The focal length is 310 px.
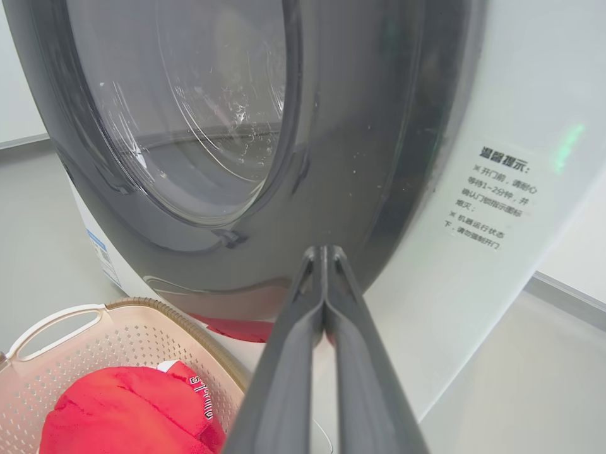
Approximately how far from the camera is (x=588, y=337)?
2.181ft

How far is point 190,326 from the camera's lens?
1.212 feet

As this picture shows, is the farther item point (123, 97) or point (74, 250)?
point (74, 250)

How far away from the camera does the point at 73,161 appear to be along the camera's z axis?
1.142 feet

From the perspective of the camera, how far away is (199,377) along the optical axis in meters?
0.380

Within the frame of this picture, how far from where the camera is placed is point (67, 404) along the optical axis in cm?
34.1

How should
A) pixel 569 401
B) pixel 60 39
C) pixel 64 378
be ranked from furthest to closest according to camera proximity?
pixel 569 401, pixel 64 378, pixel 60 39

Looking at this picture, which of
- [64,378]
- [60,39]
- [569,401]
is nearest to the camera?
[60,39]

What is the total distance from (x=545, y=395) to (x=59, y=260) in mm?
1005

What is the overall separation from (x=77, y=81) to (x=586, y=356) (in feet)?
3.400

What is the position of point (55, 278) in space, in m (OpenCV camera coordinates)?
(-0.466, 0.097, 0.583)

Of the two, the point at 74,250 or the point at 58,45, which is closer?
the point at 58,45

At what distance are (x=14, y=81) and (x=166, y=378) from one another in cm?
101.7

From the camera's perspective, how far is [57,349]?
38.1 centimetres

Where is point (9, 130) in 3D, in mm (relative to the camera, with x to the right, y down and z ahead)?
(-883, -290, 915)

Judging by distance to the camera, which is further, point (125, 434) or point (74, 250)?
point (74, 250)

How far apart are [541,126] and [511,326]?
0.781 meters

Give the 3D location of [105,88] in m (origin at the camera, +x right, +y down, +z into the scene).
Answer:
(-0.210, -0.147, 0.327)

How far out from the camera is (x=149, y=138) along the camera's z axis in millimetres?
345

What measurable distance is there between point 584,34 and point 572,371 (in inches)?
32.10

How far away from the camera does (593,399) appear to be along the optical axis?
1.978ft

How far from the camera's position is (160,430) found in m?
0.327

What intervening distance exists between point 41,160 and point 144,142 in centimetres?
83.1
